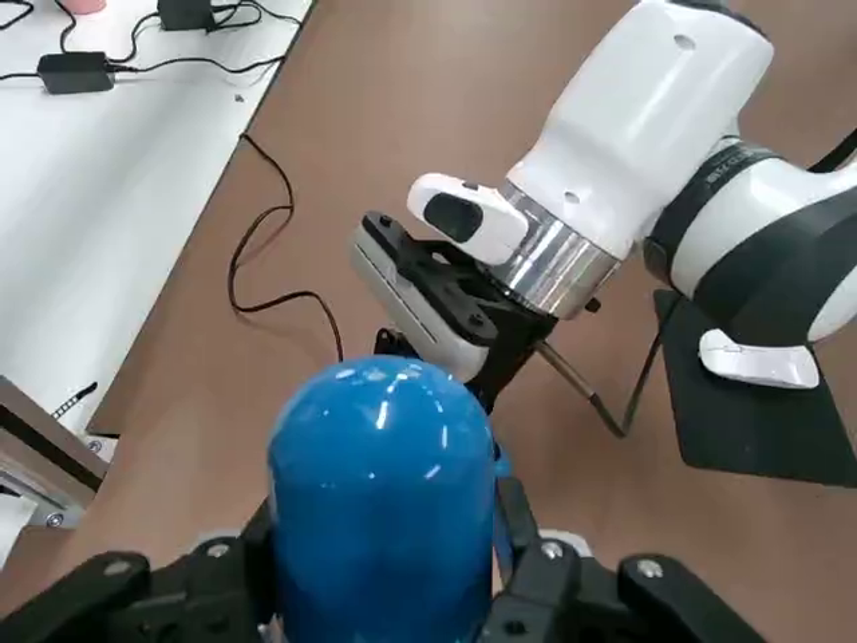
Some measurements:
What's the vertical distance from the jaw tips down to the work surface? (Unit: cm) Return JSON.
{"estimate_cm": 27.1}
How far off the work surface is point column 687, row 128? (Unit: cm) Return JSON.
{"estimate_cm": 28.4}
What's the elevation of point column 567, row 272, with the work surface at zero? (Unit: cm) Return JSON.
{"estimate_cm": 21.5}
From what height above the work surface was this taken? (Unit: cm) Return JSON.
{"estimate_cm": 42.7}
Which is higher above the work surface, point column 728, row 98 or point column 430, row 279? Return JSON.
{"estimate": "point column 728, row 98"}
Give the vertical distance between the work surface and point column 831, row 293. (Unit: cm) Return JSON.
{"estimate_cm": 23.5}
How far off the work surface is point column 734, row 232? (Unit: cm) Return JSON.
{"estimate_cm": 23.8}
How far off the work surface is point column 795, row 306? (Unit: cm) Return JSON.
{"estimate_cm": 22.4}
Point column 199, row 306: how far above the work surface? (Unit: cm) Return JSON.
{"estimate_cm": 0.0}
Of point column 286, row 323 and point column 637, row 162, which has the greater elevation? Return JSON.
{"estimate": "point column 637, row 162"}
